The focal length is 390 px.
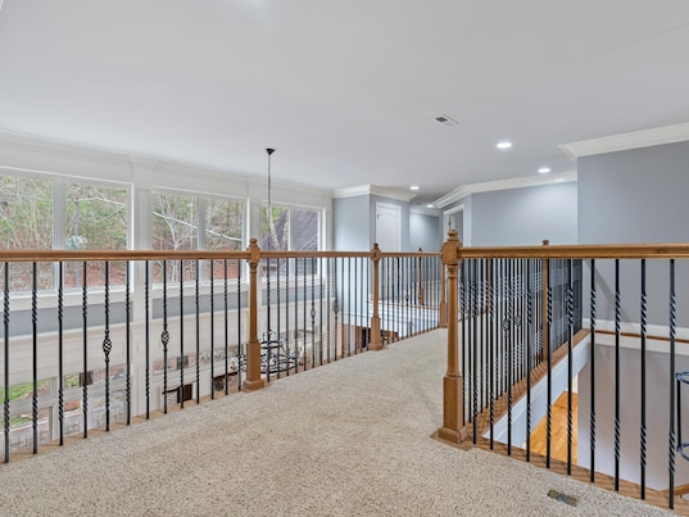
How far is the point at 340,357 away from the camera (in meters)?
3.78

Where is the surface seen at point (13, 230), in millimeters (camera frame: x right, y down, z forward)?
(-3852, -333, 4859)

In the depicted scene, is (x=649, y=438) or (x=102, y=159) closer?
(x=649, y=438)

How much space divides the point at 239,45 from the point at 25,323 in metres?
4.36

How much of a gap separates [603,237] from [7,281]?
5604mm

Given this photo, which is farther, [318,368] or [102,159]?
[102,159]

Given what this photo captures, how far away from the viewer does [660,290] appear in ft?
14.2

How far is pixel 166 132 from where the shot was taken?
15.0 feet

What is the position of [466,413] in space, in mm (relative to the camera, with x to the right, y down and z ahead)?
(781, 988, 2468)

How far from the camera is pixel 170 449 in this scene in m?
2.13

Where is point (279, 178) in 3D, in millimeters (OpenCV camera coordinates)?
(-1166, -1445, 7203)

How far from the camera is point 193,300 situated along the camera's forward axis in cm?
638

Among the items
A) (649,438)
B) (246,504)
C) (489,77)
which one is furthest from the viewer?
(649,438)

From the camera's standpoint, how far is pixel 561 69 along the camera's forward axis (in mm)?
2886

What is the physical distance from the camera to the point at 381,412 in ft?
8.28

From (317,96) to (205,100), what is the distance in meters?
1.02

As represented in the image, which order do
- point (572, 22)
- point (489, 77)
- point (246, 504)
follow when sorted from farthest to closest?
point (489, 77), point (572, 22), point (246, 504)

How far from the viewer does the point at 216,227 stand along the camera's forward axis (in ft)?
22.0

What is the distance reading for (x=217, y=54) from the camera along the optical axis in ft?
9.31

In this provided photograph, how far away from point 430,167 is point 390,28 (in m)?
3.78

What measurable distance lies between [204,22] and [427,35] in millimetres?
1402

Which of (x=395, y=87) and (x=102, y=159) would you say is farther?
(x=102, y=159)

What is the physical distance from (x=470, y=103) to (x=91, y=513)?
379 centimetres
